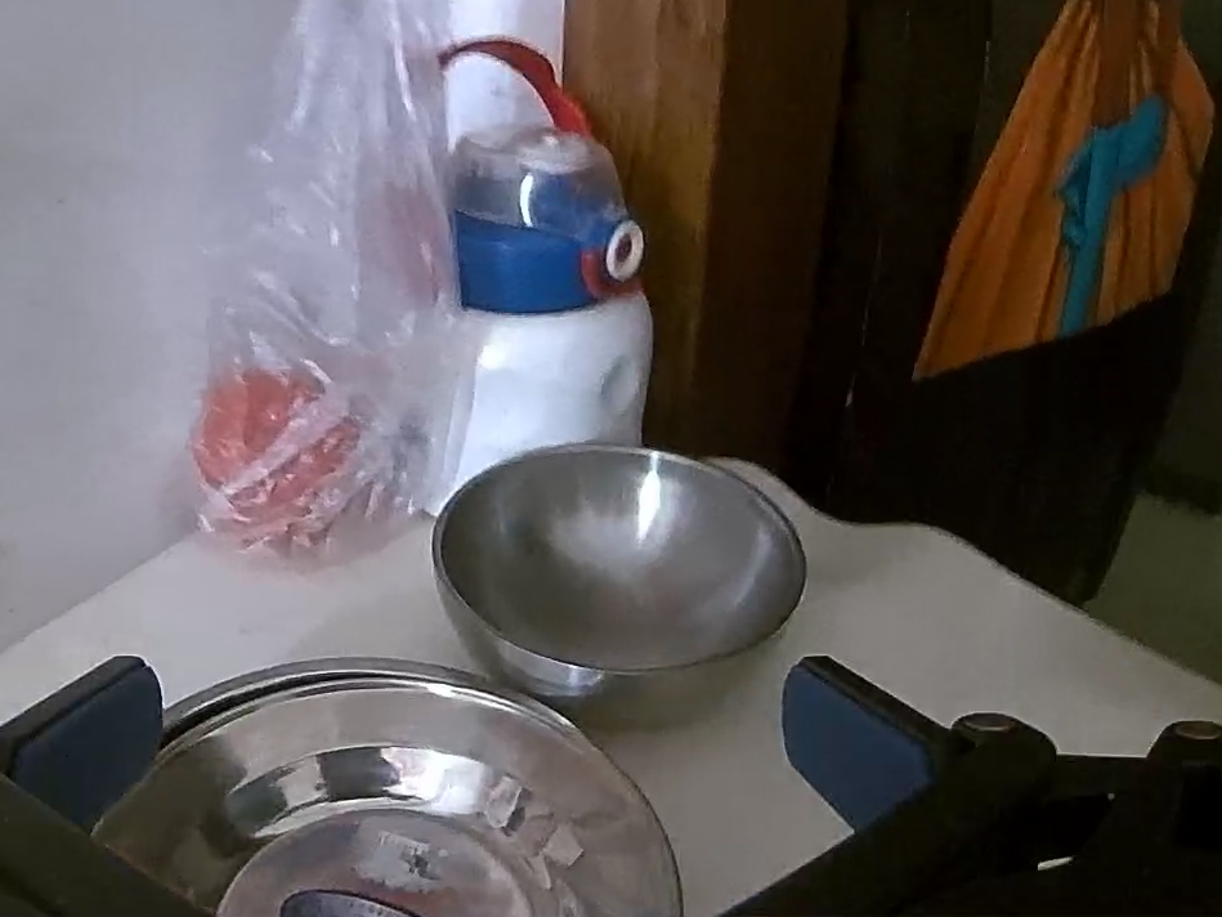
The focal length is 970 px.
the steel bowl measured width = 123 millimetres
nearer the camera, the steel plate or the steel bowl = the steel plate
